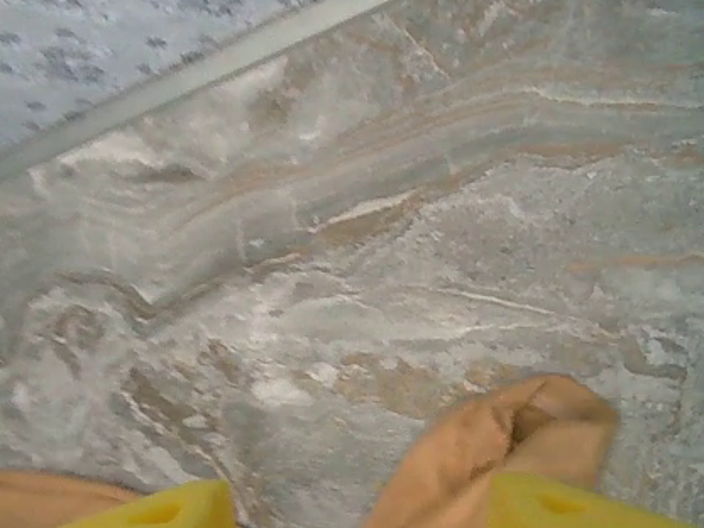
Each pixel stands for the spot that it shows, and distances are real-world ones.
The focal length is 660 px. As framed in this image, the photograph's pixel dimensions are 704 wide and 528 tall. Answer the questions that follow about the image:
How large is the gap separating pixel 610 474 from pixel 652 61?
7.47 inches

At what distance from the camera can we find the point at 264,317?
0.385 meters

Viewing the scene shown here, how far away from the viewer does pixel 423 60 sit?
0.357m

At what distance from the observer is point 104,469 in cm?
42.9

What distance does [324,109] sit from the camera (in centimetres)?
38.2

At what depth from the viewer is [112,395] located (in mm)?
432

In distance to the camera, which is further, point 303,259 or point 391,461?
point 303,259

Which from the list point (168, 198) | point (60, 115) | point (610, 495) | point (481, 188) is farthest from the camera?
point (60, 115)

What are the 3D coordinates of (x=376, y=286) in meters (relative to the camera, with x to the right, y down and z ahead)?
(0.013, 0.012, 0.355)

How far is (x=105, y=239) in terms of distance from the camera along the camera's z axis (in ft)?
1.477

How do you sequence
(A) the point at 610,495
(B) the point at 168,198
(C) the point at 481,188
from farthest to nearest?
1. (B) the point at 168,198
2. (C) the point at 481,188
3. (A) the point at 610,495

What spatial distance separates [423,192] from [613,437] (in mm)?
150

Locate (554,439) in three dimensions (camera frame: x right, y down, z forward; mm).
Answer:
(93, 80, 303)

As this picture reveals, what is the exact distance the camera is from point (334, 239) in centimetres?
37.0

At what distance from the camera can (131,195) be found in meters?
0.444

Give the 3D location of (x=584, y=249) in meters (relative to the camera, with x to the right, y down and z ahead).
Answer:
(0.109, -0.007, 0.309)

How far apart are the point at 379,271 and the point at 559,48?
144 millimetres

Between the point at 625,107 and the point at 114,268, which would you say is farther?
the point at 114,268

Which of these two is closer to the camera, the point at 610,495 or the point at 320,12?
the point at 610,495

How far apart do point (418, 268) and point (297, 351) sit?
85 millimetres

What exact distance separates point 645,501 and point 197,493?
0.856 feet

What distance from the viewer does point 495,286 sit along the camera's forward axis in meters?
0.326

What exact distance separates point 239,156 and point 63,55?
13.3 centimetres
